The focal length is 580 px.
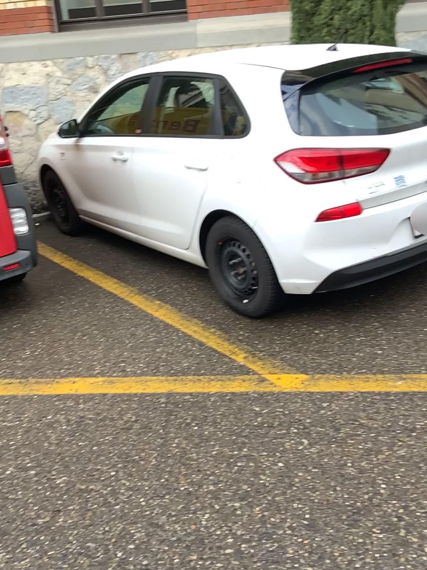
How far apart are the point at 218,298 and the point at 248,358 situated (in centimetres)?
77

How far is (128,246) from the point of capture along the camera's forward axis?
4.92 meters

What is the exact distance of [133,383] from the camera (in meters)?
2.91

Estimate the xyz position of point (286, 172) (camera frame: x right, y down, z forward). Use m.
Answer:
(0.37, -0.57, 2.96)

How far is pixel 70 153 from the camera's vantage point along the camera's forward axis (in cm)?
478

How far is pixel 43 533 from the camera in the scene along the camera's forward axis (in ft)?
6.70

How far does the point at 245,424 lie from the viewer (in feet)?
8.28

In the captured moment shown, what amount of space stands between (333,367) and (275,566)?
1241 mm

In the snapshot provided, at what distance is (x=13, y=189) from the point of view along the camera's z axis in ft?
12.1

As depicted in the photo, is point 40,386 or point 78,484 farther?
point 40,386

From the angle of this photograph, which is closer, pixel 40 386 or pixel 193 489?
pixel 193 489

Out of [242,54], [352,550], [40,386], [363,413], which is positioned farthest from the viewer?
[242,54]

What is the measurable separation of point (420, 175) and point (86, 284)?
2.40 meters

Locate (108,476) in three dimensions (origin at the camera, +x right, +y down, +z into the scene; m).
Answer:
(-0.42, 0.76, 2.29)

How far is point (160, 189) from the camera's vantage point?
3.80 metres

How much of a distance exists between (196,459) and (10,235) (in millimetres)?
2100

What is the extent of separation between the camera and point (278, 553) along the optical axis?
1.86 meters

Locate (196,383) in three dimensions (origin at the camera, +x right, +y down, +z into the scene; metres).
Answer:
(-0.08, 0.49, 2.86)

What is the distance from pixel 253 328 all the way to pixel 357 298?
0.70m

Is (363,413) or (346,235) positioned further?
(346,235)

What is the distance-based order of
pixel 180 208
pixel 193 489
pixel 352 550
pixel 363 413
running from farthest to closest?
pixel 180 208 > pixel 363 413 > pixel 193 489 > pixel 352 550

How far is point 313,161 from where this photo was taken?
115 inches

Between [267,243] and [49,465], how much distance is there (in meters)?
1.55
